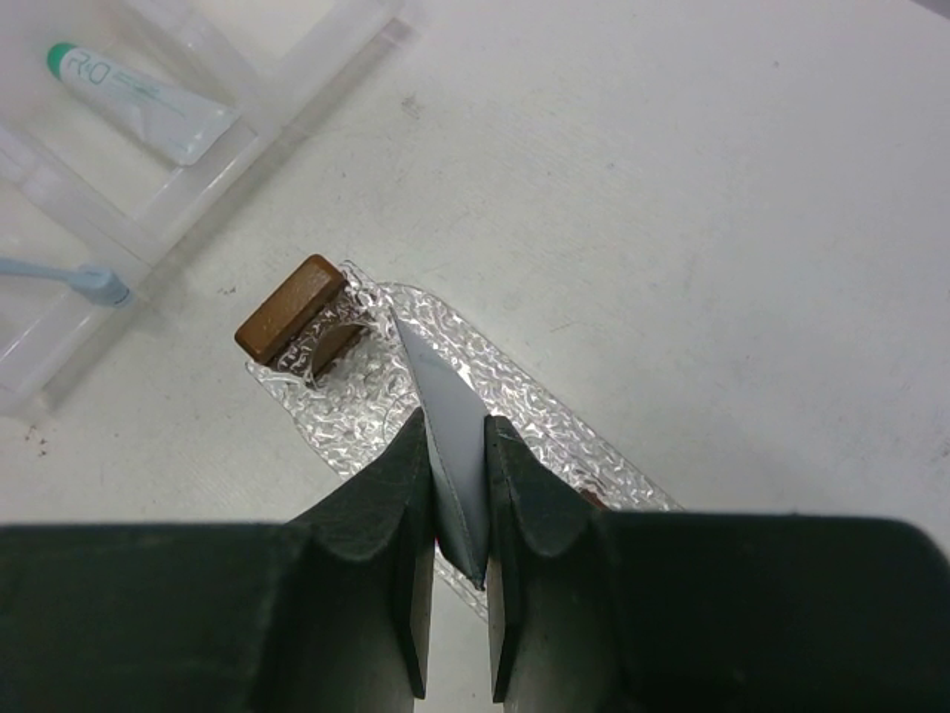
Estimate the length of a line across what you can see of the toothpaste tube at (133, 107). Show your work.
Actual span ≈ 3.7 cm
Endpoints: (124, 130), (146, 76)
Span in the image = √((146 − 124)² + (130 − 76)²) = 58 px
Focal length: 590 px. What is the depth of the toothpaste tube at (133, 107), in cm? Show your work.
Distance from the camera = focal length × actual span / span in the image = 590 × 3.7 / 58 = 37.6 cm
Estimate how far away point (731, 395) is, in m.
0.334
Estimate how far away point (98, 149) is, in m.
0.407
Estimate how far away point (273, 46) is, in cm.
41.7
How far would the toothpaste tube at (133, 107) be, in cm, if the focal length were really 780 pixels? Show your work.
Distance from the camera = focal length × actual span / span in the image = 780 × 3.7 / 58 = 49.8 cm
